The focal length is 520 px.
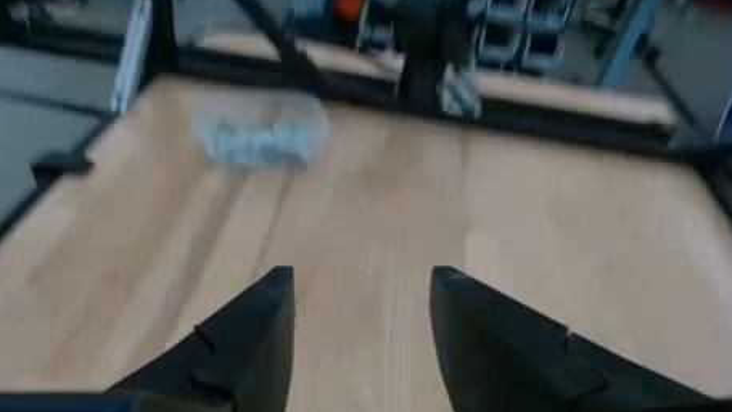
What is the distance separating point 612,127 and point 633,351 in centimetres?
36.8

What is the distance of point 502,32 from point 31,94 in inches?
80.89

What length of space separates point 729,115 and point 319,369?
9.217ft

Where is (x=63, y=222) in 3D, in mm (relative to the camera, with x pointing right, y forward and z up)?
(-284, 460, -16)

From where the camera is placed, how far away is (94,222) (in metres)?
0.466

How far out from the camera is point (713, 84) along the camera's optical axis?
2766mm

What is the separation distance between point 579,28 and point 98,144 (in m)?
3.118

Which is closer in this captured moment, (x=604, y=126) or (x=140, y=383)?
(x=140, y=383)

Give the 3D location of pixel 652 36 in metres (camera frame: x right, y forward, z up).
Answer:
(1.663, 3.213, 0.996)

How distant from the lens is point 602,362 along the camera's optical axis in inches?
2.72

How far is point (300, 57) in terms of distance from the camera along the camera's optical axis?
2.190 ft

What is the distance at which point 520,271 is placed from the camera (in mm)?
509

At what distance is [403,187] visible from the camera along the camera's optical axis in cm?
58.1

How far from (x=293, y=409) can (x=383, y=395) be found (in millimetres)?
67

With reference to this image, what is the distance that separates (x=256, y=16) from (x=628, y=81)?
2.600m

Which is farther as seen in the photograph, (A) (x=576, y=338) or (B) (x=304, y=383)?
(B) (x=304, y=383)

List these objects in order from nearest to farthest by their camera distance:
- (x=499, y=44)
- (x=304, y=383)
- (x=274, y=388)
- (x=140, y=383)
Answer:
(x=140, y=383)
(x=274, y=388)
(x=304, y=383)
(x=499, y=44)

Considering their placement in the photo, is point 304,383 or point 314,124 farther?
point 314,124

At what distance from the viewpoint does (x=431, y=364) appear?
414 millimetres

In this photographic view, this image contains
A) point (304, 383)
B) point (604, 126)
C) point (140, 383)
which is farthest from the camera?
point (604, 126)

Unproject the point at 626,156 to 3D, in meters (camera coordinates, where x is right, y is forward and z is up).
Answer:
(0.331, 0.703, 0.063)

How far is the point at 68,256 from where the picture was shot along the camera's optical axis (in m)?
0.431

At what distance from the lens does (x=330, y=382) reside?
15.19 inches
